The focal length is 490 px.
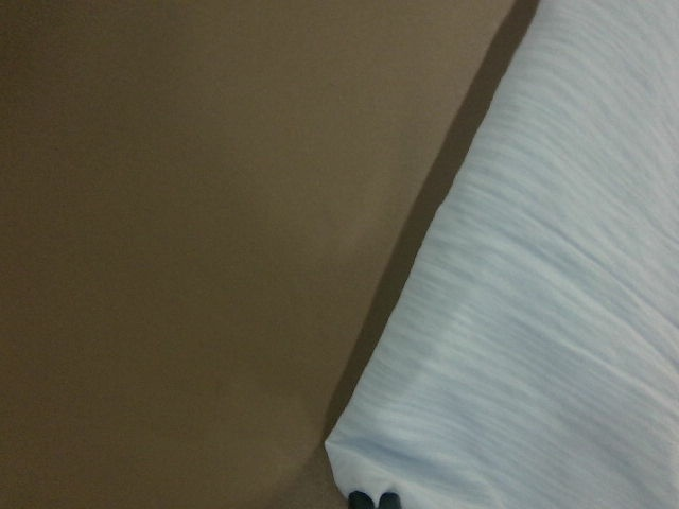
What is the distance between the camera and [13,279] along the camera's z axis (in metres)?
0.139

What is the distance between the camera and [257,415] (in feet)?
0.498

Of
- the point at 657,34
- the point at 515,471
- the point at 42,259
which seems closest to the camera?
the point at 42,259

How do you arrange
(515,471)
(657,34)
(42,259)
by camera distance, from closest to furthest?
(42,259)
(515,471)
(657,34)

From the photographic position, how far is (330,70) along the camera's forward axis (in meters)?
0.159

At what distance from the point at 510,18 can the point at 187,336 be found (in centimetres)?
15.3

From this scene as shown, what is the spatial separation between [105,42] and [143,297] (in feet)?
0.248

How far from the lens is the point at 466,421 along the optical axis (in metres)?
0.158

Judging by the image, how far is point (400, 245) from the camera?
162 millimetres

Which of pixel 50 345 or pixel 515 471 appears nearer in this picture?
pixel 50 345

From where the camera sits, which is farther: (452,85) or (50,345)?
(452,85)

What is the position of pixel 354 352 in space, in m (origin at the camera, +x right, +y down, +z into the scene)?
(0.005, 0.030, 0.157)

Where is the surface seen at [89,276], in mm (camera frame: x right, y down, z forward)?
(-72, 5, 143)

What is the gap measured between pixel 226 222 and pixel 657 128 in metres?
0.162

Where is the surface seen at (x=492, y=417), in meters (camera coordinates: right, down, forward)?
(0.050, 0.052, 0.162)

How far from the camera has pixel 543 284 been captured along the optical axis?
0.167 metres

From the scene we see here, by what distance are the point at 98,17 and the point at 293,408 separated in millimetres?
131

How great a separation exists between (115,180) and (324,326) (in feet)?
0.249

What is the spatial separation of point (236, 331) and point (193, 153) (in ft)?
0.182

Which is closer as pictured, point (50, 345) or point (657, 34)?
point (50, 345)

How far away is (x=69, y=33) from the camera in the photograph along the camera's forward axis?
0.467 ft

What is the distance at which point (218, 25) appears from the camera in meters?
0.152

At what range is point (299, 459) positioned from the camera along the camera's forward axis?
154 millimetres
